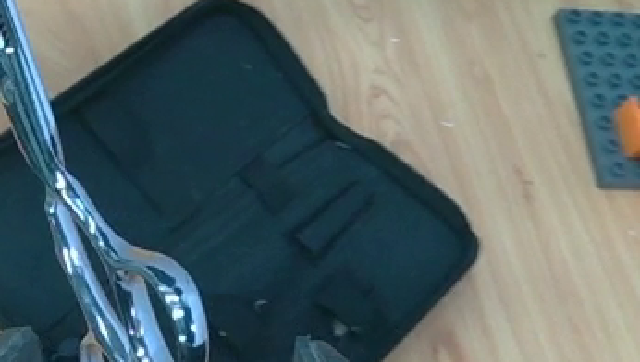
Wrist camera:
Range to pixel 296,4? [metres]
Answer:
Pixel 296,4 sits about 0.512 m away.
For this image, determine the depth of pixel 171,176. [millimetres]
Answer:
It's roughly 412 mm from the lens.
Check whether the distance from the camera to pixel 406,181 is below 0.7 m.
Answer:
yes
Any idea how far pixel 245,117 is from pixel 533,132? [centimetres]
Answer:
Approximately 18.4 cm.
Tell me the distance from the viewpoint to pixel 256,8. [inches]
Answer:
19.8 in or so.
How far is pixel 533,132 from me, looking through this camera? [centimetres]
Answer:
Pixel 533,132 sits about 51.5 cm away.
